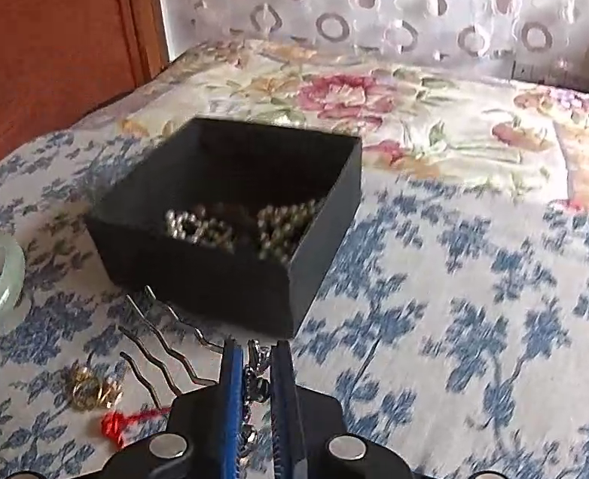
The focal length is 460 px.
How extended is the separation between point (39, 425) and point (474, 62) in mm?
2135

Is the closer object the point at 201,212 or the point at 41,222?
the point at 201,212

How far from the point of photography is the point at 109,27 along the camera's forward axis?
1.190m

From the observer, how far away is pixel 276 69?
1.334 meters

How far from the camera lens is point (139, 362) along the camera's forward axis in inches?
9.24

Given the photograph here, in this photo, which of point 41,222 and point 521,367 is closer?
point 521,367

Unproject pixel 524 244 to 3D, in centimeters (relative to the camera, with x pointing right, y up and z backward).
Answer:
(15.6, -0.3, -28.8)

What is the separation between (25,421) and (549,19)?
2.163 meters

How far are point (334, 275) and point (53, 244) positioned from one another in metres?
0.209

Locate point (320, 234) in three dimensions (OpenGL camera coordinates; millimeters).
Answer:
(14, 3, -242)

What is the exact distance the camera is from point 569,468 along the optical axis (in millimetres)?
170

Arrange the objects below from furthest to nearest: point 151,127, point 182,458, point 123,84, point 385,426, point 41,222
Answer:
1. point 123,84
2. point 151,127
3. point 41,222
4. point 385,426
5. point 182,458

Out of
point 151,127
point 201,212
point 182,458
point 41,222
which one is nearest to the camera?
point 182,458

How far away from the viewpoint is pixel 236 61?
134.1 cm

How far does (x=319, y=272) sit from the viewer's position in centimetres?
26.1

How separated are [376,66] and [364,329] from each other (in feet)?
4.014

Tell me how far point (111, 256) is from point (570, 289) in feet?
0.925

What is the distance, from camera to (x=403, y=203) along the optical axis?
0.329 m

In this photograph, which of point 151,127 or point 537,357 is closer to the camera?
point 537,357

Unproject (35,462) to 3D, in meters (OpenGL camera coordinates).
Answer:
(-0.127, -0.112, -0.185)

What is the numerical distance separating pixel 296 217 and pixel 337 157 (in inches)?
1.91

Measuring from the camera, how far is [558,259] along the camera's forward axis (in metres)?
0.275

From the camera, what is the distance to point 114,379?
0.225 m
